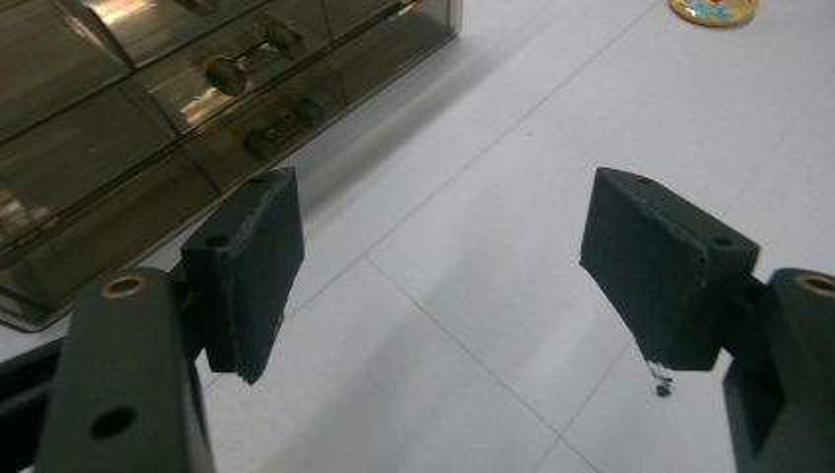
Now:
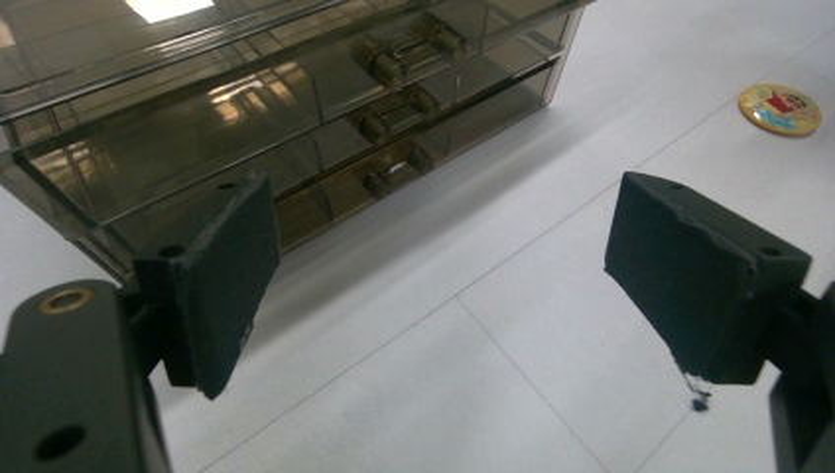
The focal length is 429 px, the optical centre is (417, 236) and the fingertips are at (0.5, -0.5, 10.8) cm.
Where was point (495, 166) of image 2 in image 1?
[403, 108]
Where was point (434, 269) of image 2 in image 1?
[338, 229]
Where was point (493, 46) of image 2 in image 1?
out of view
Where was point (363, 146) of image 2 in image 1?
[225, 100]
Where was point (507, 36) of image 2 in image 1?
out of view
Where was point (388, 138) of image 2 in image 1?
[258, 88]
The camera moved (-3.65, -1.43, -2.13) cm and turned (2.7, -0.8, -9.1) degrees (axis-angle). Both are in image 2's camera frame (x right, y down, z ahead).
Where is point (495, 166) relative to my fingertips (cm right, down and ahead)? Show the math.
In image 1: (403, 108)
Lens distortion: small
Corrected for the turn = (403, 108) rotated by (-2.7, 0.8, 9.1) degrees = (428, 130)
Shift in x = 428 - 495 = -67 px
Pixels from centre = 428 - 417 = 11 px
Depth = (focal length * move right - pixels from centre * move ahead) / shift = (429 * (-3.65) - 11 * (-2.13)) / (-67) = (-1565.85 - (-23.43)) / (-67) = -1542.42 / (-67) = 23.0 cm
Right of the camera = (x - centre x) * depth / focal length = (495 - 417) * 23.0 / 429 = 4.2 cm
Down from the camera = (y - centre y) * depth / focal length = (166 - 236) * 23.0 / 429 = -3.8 cm
From the fingertips = (right, down, depth) - fingertips = (4.2, -3.8, 23.0) - (0.5, -0.5, 10.8) = (3.7, -3.3, 12.2) cm
Is that point where the fingertips would close? no
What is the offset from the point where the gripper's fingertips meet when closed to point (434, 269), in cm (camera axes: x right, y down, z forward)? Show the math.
In image 1: (338, 229)
Lens distortion: small
Corrected for the turn = (338, 229) rotated by (-2.7, 0.8, 9.1) degrees = (345, 237)
Shift in x = 345 - 434 = -89 px
Pixels from centre = 345 - 417 = -72 px
Depth = (focal length * move right - pixels from centre * move ahead) / shift = (429 * (-3.65) - (-72) * (-2.13)) / (-89) = (-1565.85 - 153.36) / (-89) = -1719.21 / (-89) = 19.3 cm
Right of the camera = (x - centre x) * depth / focal length = (434 - 417) * 19.3 / 429 = 0.8 cm
Down from the camera = (y - centre y) * depth / focal length = (269 - 236) * 19.3 / 429 = 1.5 cm
From the fingertips = (right, down, depth) - fingertips = (0.8, 1.5, 19.3) - (0.5, -0.5, 10.8) = (0.3, 2.0, 8.5) cm
Is that point where the fingertips would close? no
